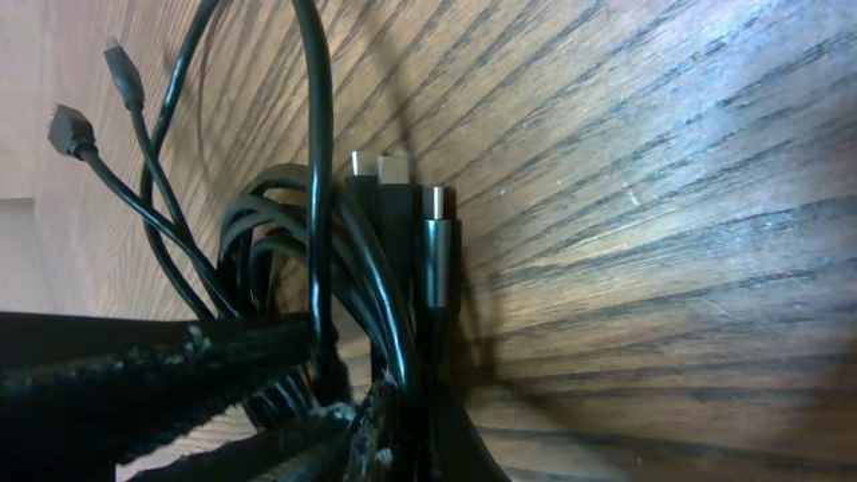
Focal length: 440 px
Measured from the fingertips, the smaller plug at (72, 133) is 6.7 inches away.
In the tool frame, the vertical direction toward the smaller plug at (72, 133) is up.
